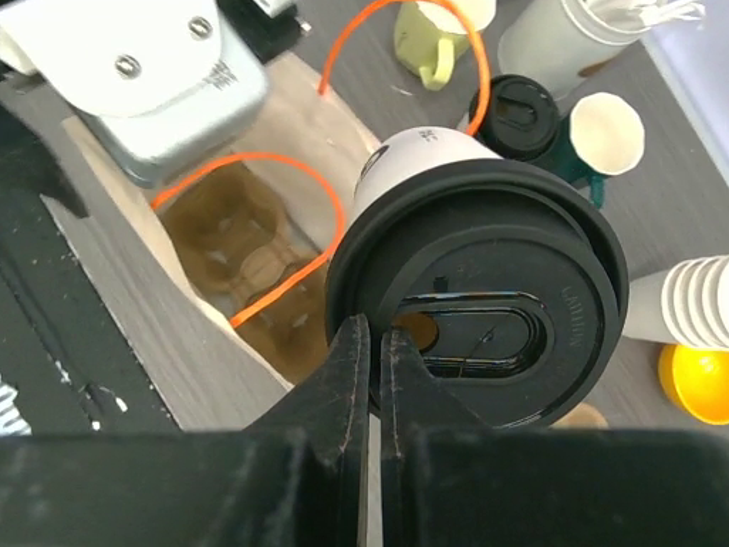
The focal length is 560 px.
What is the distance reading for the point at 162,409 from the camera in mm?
526

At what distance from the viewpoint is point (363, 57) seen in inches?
24.03

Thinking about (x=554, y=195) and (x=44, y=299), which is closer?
(x=554, y=195)

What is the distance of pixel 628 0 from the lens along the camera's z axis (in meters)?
0.45

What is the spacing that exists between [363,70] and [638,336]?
420 millimetres

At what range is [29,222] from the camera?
0.52 meters

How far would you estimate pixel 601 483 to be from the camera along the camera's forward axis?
0.102 ft

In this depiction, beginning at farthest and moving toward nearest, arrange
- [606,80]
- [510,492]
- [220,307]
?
[606,80], [220,307], [510,492]

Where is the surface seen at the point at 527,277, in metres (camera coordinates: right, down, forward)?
(0.042, 0.001, 0.141)

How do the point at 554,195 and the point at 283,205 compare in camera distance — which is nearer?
the point at 554,195

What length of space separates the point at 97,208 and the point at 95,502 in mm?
562

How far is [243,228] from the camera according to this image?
0.55 metres

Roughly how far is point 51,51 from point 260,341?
1.388 feet

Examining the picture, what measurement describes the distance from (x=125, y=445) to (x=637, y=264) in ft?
2.31

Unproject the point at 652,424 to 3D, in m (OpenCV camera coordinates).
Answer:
(0.333, 0.174, 0.628)

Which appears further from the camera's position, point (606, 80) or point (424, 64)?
point (606, 80)

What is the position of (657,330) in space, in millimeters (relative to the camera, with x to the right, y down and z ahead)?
(296, 57, 549)

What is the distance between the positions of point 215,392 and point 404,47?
15.58 inches

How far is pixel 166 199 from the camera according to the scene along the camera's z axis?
0.51 meters

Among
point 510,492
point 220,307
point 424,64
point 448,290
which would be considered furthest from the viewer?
point 424,64

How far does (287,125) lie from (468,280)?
0.28 metres

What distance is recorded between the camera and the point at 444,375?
156 millimetres

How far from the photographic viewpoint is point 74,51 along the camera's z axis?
0.12m
